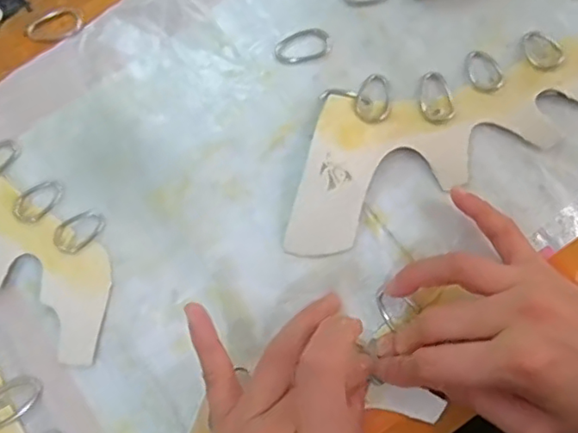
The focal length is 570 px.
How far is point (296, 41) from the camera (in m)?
0.343
